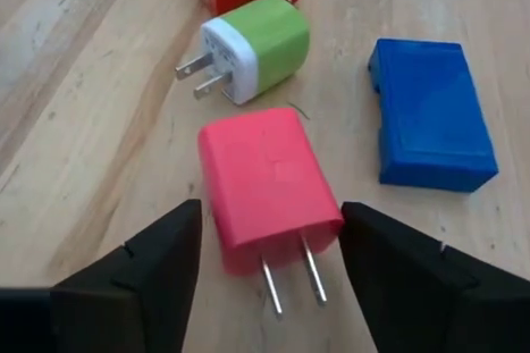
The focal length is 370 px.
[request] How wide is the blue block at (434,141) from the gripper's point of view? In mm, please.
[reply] Around 35 millimeters across.
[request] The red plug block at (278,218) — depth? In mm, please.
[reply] Around 94 millimeters.
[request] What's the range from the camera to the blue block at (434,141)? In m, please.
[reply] That's 0.124 meters.
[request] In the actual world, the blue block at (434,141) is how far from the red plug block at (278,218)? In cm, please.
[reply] Best guess: 6.8 centimeters.
